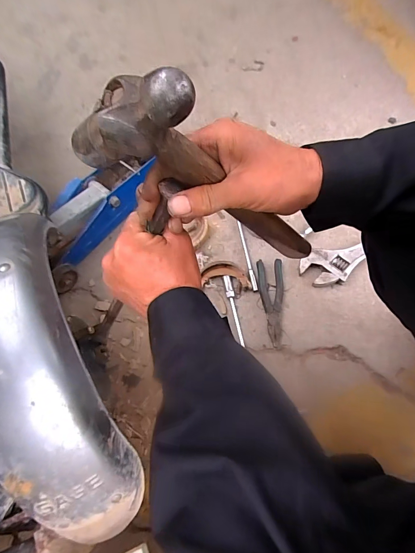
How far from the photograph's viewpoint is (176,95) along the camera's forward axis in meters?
0.179

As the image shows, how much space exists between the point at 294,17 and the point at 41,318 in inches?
48.43

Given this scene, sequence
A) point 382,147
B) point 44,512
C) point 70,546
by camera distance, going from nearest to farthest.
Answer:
point 382,147 → point 44,512 → point 70,546

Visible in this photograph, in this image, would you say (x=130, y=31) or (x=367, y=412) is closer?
(x=367, y=412)

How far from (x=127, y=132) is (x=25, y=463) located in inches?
10.75

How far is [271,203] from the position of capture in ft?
0.828

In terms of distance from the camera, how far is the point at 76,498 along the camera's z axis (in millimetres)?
297

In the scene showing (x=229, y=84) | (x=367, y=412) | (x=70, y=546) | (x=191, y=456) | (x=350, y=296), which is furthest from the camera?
(x=229, y=84)

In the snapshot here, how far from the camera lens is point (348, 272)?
2.266ft

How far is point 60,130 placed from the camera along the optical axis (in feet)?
3.118

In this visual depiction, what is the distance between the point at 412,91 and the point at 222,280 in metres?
0.815

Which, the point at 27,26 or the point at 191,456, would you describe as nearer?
the point at 191,456

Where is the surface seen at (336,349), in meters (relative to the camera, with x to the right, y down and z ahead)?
(0.249, 0.141, 0.644)

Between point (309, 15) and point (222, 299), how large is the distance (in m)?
0.998

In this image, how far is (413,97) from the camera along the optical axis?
37.54 inches

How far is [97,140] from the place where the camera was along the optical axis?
0.226m

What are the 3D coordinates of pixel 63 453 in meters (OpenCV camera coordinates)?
(-0.122, 0.150, 0.282)

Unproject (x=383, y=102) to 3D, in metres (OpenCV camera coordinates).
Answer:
(0.497, -0.490, 0.940)

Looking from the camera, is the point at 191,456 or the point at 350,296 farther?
the point at 350,296

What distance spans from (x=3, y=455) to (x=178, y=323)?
0.179 meters

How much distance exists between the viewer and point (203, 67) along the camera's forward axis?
1029 mm

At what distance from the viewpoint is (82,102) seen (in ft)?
3.305

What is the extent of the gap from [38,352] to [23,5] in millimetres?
1432
